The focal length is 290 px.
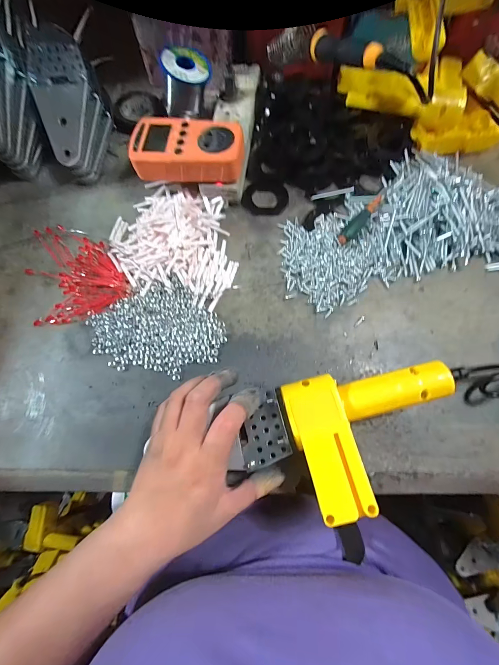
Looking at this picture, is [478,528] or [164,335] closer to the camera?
[164,335]

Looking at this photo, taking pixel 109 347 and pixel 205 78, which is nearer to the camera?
pixel 109 347

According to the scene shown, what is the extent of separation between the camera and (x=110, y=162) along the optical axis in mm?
397

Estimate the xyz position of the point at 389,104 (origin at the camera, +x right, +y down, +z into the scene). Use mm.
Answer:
(187, -303, 388)

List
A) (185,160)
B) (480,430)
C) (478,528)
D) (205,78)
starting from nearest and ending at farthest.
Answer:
(480,430) < (185,160) < (205,78) < (478,528)

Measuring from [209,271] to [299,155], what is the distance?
20.2cm

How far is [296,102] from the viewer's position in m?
0.398

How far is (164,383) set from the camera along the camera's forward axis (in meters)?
0.310

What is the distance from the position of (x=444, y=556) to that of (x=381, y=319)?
0.818 m

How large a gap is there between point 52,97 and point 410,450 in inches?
21.94

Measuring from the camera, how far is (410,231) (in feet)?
1.143

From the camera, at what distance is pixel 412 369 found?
0.260m

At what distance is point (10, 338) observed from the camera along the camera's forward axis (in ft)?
1.073

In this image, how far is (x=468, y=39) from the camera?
0.401 meters

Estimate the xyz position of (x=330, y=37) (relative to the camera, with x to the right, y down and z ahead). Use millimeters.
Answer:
(111, -402, 397)

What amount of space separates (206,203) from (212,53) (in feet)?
0.751

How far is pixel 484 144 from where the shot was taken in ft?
1.272

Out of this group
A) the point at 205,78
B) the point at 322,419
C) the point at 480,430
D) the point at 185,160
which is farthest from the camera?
the point at 205,78

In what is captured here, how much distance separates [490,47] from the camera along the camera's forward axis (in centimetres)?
40.4

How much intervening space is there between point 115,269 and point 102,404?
0.152 m

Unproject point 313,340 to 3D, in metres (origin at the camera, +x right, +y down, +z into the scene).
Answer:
(0.071, 0.009, 0.324)

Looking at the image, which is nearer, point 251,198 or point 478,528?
point 251,198

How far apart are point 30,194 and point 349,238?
41.4cm
